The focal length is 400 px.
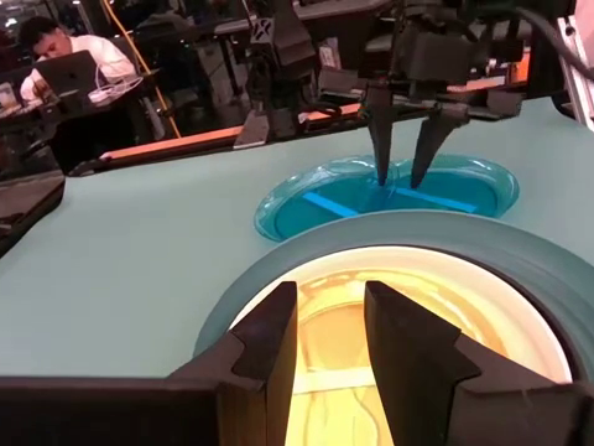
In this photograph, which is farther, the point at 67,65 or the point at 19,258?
the point at 67,65

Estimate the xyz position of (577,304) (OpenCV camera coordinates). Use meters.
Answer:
(0.165, 0.048, 0.236)

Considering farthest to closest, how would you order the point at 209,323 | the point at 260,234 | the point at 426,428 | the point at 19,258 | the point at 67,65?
the point at 67,65 > the point at 19,258 > the point at 260,234 > the point at 209,323 > the point at 426,428

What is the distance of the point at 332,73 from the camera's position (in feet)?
1.198

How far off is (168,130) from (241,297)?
2288 millimetres

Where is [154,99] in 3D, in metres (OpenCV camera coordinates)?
(-0.813, -0.699, 2.262)

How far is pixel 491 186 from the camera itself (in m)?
0.406

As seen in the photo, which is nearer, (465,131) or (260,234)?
(260,234)

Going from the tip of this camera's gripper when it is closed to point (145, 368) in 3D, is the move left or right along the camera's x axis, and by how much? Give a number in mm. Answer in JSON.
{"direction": "left", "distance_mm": 127}

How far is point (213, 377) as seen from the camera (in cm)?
5.7

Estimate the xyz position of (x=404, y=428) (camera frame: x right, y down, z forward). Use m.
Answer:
(0.021, 0.040, 0.078)

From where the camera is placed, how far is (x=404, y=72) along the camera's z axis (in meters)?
0.322

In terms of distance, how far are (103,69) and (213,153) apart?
1839mm

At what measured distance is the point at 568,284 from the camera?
24.4 centimetres

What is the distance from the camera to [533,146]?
46.7cm

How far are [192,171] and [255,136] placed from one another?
0.384ft

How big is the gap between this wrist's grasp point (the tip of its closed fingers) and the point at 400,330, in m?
0.034

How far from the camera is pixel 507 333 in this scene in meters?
0.224

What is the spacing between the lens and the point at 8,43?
9.089 feet

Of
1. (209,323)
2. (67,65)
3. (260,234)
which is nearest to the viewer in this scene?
(209,323)

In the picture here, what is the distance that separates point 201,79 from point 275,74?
2.868 meters

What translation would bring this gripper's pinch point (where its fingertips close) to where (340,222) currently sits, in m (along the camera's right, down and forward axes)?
(0.027, -0.021, 0.217)

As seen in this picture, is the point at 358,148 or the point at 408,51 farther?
the point at 358,148

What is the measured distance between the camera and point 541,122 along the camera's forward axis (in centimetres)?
51.5

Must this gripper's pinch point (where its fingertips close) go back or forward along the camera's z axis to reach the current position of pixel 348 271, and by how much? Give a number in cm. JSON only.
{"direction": "forward", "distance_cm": 16.6}

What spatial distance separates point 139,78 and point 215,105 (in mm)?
1162

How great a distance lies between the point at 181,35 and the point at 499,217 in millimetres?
3134
